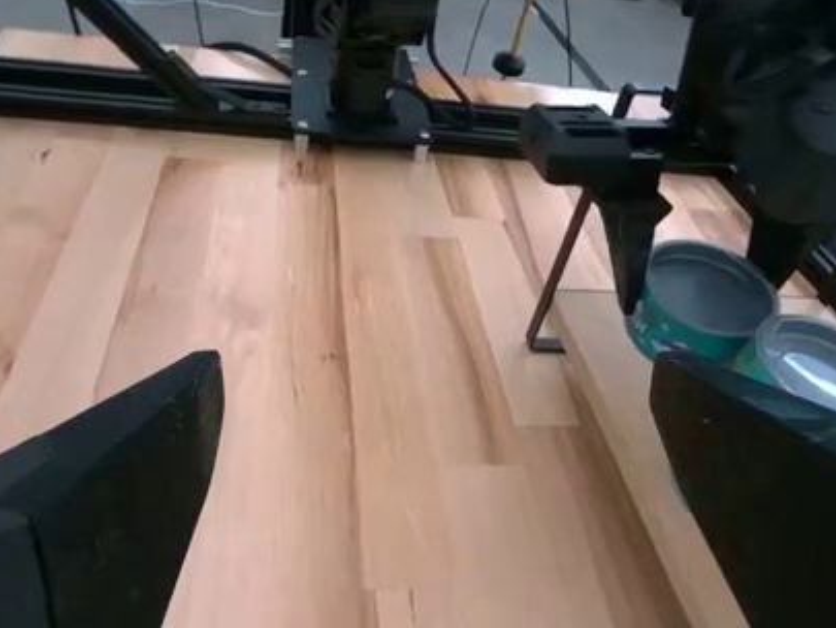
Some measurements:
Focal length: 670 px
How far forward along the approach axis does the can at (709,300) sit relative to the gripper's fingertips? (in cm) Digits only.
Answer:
21.0
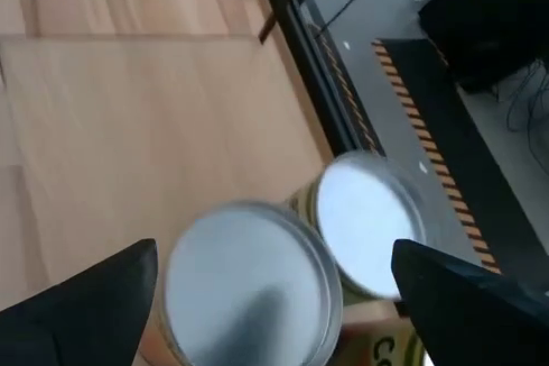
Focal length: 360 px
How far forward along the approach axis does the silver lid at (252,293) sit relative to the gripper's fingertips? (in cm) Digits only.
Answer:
1.2
